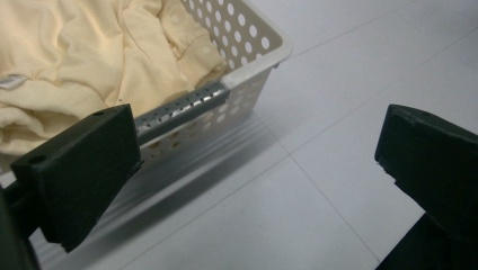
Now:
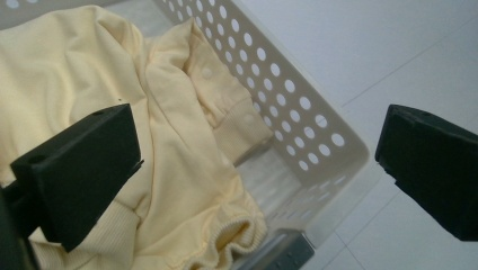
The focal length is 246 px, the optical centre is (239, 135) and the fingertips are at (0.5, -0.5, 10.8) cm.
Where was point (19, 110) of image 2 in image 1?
[18, 36]
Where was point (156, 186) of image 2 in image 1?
[123, 85]
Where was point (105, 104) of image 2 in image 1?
[87, 31]
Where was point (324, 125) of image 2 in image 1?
[255, 34]
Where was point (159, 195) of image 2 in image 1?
[125, 93]
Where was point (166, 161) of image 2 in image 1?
[133, 70]
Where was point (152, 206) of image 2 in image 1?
[119, 99]
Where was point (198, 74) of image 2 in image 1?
[168, 20]
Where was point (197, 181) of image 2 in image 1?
[158, 87]
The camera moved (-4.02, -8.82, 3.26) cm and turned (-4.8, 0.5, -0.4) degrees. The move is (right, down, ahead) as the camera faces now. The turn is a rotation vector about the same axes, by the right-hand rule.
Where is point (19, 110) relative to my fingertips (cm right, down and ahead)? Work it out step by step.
Match in image 1: (18, 36)
Lens distortion: small
Corrected for the turn = (18, 36) rotated by (4.8, -0.5, 0.4) degrees = (6, 9)
Disparity in y = 9 - 110 = -101 px
Pixels from centre = 9 - 135 = -126 px
Depth = (focal length * move down - pixels from centre * move ahead) / disparity = (246 * (-8.82) - (-126) * 3.26) / (-101) = (-2169.72 - (-410.76)) / (-101) = -1758.96 / (-101) = 17.4 cm
Right of the camera = (x - centre x) * depth / focal length = (19 - 239) * 17.4 / 246 = -15.6 cm
Down from the camera = (y - centre y) * depth / focal length = (110 - 135) * 17.4 / 246 = -1.8 cm
Offset = (right, down, depth) - fingertips = (-15.6, -1.8, 17.4) - (0.5, -0.5, 10.8) = (-16.1, -1.3, 6.6) cm
Between the fingers? no
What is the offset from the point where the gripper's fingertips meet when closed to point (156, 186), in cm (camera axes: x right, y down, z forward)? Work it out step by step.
Match in image 1: (123, 85)
Lens distortion: small
Corrected for the turn = (123, 85) rotated by (4.8, -0.5, 0.4) degrees = (118, 62)
Disparity in y = 62 - 186 = -124 px
Pixels from centre = 62 - 135 = -73 px
Depth = (focal length * move down - pixels from centre * move ahead) / disparity = (246 * (-8.82) - (-73) * 3.26) / (-124) = (-2169.72 - (-237.98)) / (-124) = -1931.74 / (-124) = 15.6 cm
Right of the camera = (x - centre x) * depth / focal length = (156 - 239) * 15.6 / 246 = -5.3 cm
Down from the camera = (y - centre y) * depth / focal length = (186 - 135) * 15.6 / 246 = 3.2 cm
Offset = (right, down, depth) - fingertips = (-5.3, 3.2, 15.6) - (0.5, -0.5, 10.8) = (-5.8, 3.7, 4.8) cm
Between the fingers? no
